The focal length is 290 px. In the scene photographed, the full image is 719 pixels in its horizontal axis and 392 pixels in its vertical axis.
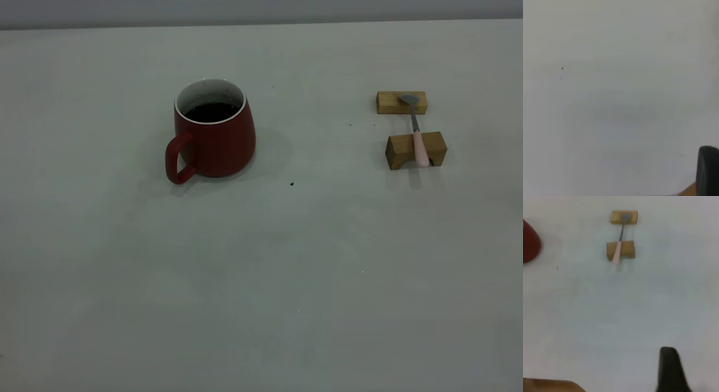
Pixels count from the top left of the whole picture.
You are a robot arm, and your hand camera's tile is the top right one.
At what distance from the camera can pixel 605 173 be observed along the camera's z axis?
18.22 inches

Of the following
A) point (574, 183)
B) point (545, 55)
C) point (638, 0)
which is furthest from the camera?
point (638, 0)

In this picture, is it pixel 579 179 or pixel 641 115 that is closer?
pixel 579 179

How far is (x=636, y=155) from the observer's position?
1.549 ft

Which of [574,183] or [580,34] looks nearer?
[574,183]

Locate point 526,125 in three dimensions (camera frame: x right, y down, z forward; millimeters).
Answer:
(-156, 47, 502)

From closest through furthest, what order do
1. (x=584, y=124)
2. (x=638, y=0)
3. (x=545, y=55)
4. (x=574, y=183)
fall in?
(x=574, y=183) → (x=584, y=124) → (x=545, y=55) → (x=638, y=0)

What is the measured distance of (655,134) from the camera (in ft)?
1.59

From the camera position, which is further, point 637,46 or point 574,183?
point 637,46

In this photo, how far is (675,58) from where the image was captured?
0.55 meters

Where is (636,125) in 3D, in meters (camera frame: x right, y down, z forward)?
(0.026, 0.046, 0.495)

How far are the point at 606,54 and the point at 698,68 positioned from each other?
17.2cm

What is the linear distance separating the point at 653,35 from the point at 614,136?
218 mm

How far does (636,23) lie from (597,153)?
27.1cm

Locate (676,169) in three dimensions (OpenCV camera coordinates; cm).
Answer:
(8.7, 11.3, 46.0)

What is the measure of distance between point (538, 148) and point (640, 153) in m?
0.16

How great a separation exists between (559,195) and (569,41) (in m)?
0.28

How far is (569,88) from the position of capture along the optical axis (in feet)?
1.74

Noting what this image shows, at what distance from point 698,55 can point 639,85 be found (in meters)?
0.13

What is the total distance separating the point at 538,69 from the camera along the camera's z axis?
1.798 ft

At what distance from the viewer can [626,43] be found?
0.57m

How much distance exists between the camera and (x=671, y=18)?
58.8 centimetres

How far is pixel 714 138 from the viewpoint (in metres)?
0.48
